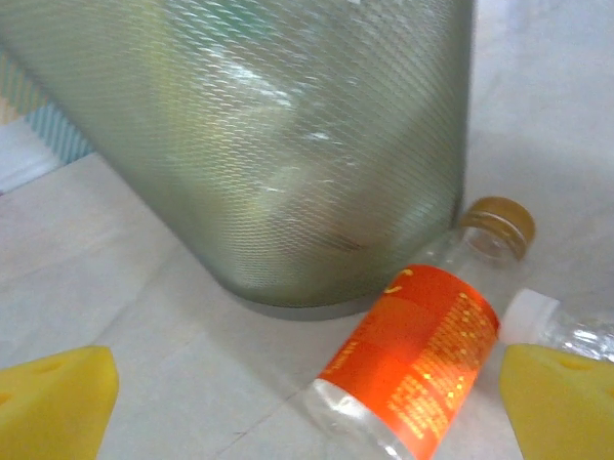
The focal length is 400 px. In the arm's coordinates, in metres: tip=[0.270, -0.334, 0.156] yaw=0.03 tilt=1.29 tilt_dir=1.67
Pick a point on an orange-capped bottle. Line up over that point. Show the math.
Orange-capped bottle: pixel (390, 392)
Going straight down, the gripper lands: below the image
Offset right in the image ≈ 0.014 m
Offset up in the image ≈ 0.026 m
Image right, in the arm's axes = (cos(yaw), sin(yaw)) = (cos(0.03), sin(0.03)) = (1.000, 0.030)
Image up, in the arm's axes = (-sin(yaw), cos(yaw)) = (-0.030, 1.000)
Move = offset right × image right + offset up × image up = 0.014 × (1.000, 0.030) + 0.026 × (-0.030, 1.000) = (0.013, 0.026) m
Goal = tip + move = (0.270, -0.334) + (0.013, 0.026) = (0.283, -0.308) m
Distance to move = √(0.013² + 0.026²) = 0.029 m
Lined up already (within 0.02 m)? 0.029 ≥ 0.02, so no
